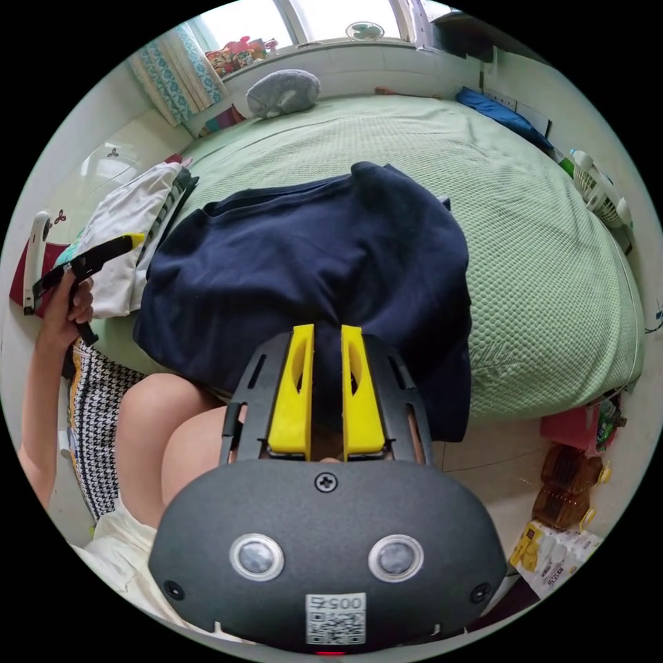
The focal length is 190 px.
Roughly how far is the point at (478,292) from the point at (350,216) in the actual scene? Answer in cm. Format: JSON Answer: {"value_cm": 15.3}
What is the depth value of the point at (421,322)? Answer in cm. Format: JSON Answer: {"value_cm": 12.5}
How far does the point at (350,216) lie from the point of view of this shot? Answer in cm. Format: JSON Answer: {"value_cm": 18.4}
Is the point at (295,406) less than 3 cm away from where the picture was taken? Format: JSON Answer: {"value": false}
